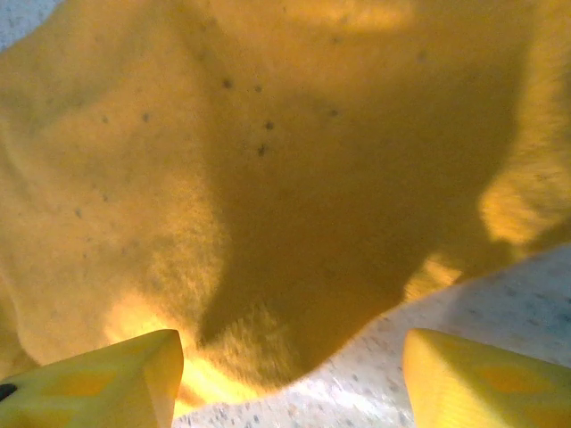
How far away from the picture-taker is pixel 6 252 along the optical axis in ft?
0.470

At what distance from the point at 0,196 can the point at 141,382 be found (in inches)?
4.84

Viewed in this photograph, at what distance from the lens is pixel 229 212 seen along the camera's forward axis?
98mm

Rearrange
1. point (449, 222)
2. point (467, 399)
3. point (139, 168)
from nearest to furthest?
point (467, 399) < point (449, 222) < point (139, 168)

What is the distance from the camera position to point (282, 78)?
0.098 meters

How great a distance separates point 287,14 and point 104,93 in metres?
0.065

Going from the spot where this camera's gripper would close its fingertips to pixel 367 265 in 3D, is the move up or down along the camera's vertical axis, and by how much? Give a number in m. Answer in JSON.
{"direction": "up", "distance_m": 0.022}

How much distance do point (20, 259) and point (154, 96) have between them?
93 millimetres

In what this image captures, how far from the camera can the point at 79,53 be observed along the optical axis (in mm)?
126

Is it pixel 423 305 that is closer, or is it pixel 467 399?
pixel 467 399

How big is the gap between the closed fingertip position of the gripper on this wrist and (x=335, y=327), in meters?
0.013

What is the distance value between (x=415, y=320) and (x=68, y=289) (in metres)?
0.121

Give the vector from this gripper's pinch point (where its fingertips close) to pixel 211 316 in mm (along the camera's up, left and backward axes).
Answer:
(7, 22, -3)

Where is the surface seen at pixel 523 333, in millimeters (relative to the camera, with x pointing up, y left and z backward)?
(-29, -58, -85)

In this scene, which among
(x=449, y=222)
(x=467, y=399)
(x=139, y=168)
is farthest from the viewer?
(x=139, y=168)

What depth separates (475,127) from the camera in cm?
8.5

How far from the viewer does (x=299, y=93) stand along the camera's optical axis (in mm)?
98

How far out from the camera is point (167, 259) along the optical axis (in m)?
0.104

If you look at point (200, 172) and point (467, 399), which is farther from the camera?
point (200, 172)

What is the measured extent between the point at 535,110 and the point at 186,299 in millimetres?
100

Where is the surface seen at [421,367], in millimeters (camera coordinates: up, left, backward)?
(-35, -32, -81)

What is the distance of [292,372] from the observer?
0.092m

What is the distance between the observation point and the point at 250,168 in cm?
9.9

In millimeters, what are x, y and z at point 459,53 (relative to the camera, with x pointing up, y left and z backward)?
(40, -42, -85)

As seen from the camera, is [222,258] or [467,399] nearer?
[467,399]

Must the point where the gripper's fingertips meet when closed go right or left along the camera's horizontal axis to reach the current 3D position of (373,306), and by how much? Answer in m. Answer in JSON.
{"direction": "right", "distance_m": 0.023}
